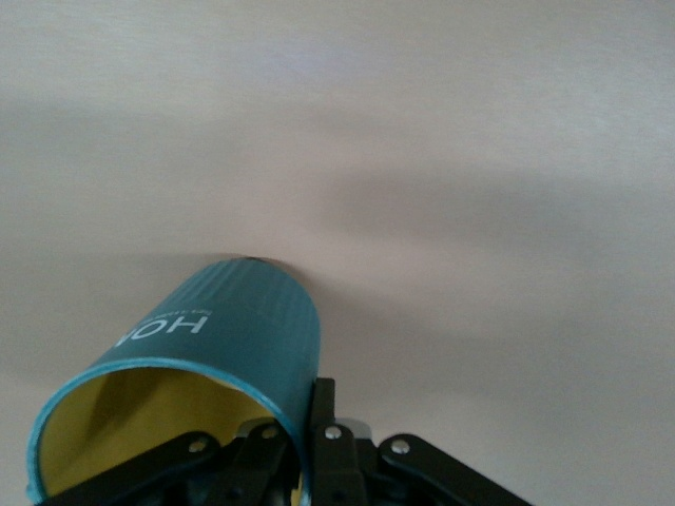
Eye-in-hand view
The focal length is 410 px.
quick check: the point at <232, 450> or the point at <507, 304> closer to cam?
point at <232, 450>
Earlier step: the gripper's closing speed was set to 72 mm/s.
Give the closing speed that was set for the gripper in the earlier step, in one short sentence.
The gripper's closing speed was set to 72 mm/s.
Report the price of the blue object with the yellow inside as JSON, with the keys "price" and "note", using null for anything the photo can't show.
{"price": null, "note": "The price can't be told from the photo."}
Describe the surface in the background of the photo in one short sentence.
It is a plain, smooth, light greyish surface with soft shadows on it.
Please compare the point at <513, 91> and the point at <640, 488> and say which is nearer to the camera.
point at <513, 91>
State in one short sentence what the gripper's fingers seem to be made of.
They seem to be made of black plastic or dark-coated metal, held with metal screws.
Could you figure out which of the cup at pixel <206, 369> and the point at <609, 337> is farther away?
point at <609, 337>
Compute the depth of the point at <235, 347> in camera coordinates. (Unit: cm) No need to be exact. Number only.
12
